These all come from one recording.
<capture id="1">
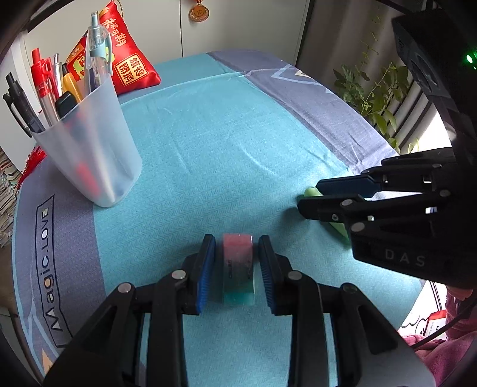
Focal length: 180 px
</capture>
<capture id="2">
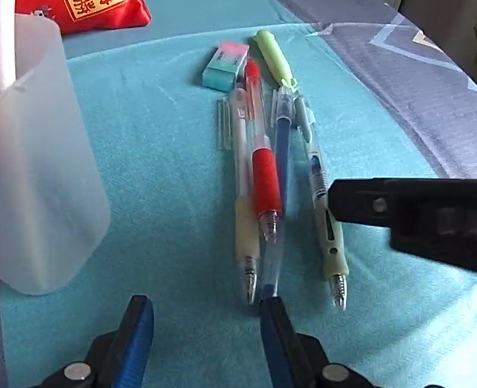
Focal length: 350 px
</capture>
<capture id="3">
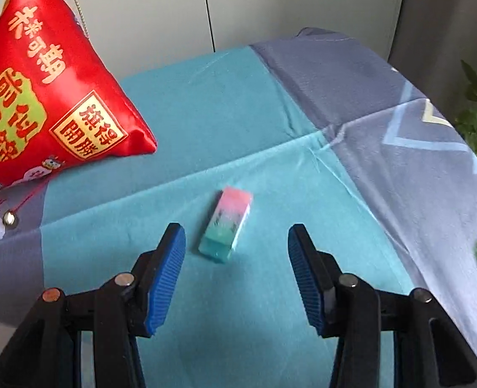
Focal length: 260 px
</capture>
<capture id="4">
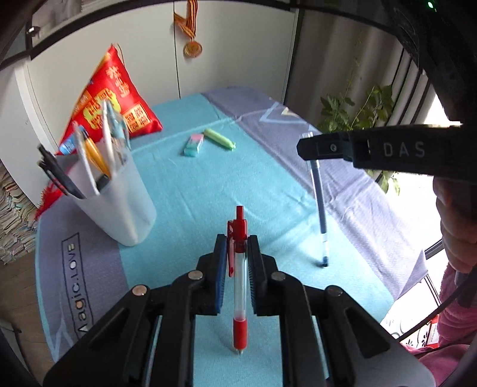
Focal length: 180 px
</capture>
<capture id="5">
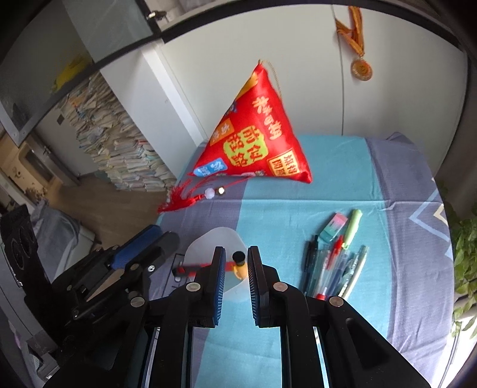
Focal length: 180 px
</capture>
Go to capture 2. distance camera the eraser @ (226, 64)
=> That's 21.7 cm.
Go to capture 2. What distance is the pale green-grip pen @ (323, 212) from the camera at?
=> About 15.8 cm from the camera.
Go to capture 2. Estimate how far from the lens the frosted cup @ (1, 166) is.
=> Close to 7.5 cm.
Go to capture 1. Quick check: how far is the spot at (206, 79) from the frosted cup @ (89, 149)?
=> Estimated: 22.9 cm.
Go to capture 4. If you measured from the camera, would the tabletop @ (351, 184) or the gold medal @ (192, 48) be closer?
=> The closer one is the tabletop.
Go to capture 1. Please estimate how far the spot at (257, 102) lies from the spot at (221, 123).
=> They're about 7.0 cm apart.
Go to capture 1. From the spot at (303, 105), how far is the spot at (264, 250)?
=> Straight line: 22.3 cm.
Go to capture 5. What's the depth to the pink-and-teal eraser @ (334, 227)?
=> 23.7 cm, roughly.
